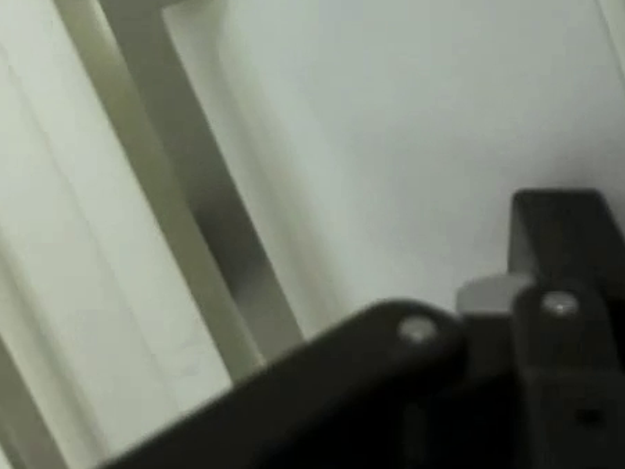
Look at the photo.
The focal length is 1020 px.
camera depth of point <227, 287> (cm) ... 19.5
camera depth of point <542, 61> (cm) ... 16.4
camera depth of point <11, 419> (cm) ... 33.5
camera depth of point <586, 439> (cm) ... 9.5
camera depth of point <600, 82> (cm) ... 15.9
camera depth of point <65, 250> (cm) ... 32.2
